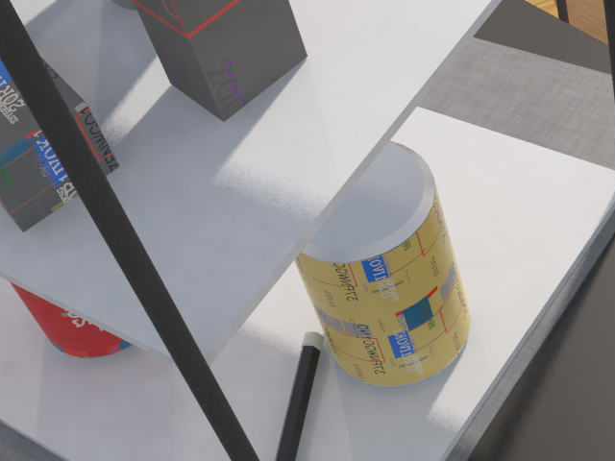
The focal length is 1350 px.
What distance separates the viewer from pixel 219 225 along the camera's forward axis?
0.496 m

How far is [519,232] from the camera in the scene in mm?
718

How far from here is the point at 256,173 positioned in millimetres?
509

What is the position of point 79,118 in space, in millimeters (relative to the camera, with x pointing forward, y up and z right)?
(504, 42, -86)

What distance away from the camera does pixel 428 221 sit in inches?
23.71

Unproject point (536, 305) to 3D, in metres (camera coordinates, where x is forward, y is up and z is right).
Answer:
(0.685, -0.038, 0.117)

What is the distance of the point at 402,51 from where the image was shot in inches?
20.93

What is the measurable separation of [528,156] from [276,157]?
275 mm

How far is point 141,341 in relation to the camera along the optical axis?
47.0 centimetres

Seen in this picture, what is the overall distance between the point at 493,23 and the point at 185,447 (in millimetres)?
335

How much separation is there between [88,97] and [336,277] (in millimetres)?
137

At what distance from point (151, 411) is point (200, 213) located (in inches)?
8.99

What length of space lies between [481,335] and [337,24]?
0.204 m

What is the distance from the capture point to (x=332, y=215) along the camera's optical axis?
60.9 cm

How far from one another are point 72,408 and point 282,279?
133 millimetres

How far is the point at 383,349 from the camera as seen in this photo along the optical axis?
0.645 meters

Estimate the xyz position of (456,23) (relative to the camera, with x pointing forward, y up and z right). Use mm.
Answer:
(534, 82, 59)

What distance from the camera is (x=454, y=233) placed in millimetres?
728
